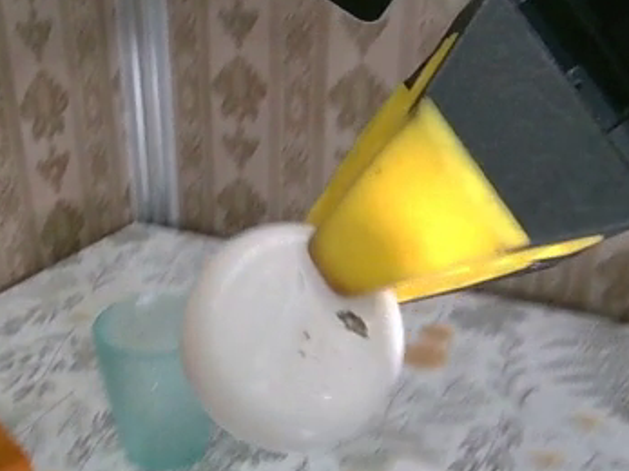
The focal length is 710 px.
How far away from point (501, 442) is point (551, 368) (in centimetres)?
11.5

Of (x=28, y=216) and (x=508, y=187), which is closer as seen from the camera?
(x=508, y=187)

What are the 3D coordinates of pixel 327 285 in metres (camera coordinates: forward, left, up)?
(0.148, -0.002, -0.011)

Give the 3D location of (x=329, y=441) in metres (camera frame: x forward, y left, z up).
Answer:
(0.146, -0.003, -0.043)

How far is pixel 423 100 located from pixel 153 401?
313 millimetres

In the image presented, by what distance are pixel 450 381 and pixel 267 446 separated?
1.406 ft

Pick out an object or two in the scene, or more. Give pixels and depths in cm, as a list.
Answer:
- white case (278, 339): 14.4 cm

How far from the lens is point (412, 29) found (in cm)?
70.0

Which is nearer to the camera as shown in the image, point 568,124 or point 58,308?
point 568,124

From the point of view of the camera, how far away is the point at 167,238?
2.655ft

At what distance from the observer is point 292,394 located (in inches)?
5.61

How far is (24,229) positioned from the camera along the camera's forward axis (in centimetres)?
70.8

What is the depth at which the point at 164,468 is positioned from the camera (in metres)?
0.439

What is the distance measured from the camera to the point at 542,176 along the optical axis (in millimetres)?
147

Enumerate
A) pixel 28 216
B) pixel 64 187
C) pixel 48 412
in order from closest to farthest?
pixel 48 412 < pixel 28 216 < pixel 64 187

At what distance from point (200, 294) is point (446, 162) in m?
0.055

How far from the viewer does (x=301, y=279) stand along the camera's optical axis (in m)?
0.147

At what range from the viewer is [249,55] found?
77.9cm
